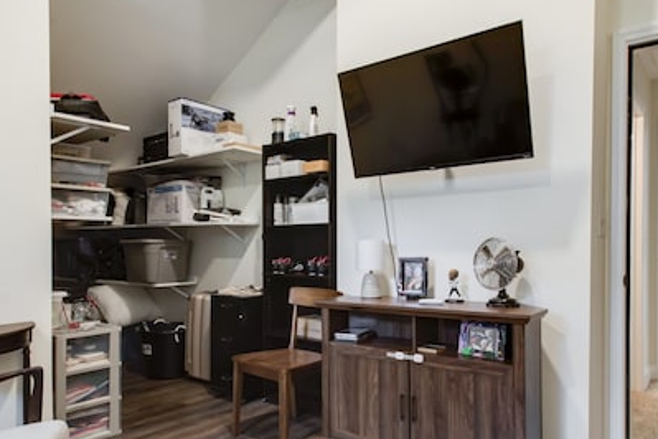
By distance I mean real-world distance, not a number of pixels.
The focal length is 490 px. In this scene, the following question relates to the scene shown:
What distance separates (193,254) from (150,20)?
196 cm

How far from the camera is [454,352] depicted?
2.24m

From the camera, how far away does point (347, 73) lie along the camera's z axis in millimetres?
2633

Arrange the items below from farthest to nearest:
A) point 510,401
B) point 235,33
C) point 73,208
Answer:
point 235,33 > point 73,208 > point 510,401

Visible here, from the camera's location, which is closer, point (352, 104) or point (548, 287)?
point (548, 287)

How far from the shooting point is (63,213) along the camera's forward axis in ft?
9.46

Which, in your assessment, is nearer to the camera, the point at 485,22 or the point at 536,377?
the point at 536,377

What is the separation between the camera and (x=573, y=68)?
225cm

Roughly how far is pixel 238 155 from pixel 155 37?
1031 mm

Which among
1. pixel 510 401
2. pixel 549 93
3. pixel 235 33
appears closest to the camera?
pixel 510 401

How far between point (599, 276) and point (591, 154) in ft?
1.92

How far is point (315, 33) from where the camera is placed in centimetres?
378

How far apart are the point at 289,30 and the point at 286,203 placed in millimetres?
1450

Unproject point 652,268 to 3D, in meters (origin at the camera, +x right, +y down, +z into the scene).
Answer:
(2.60, 0.40, 3.84)

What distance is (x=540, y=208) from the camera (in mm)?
2308

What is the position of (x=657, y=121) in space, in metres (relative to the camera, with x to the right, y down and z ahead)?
(2.68, -0.79, 3.98)

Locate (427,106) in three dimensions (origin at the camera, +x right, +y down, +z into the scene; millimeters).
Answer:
(484, -543, 2407)

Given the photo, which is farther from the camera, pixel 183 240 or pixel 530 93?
pixel 183 240

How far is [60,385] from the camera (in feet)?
8.68

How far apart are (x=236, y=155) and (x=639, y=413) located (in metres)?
3.37

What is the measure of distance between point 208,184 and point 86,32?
1.37m

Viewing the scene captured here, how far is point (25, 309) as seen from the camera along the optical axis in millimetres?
2412

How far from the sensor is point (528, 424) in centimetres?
196
